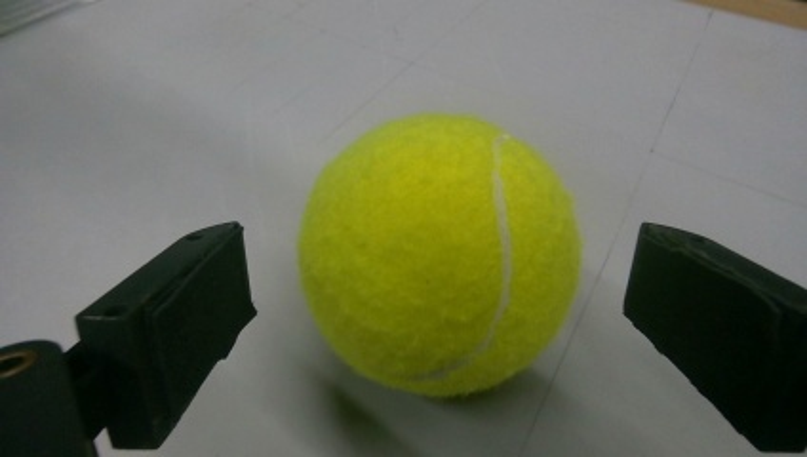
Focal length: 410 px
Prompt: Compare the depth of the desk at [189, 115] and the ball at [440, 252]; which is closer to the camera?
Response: the ball

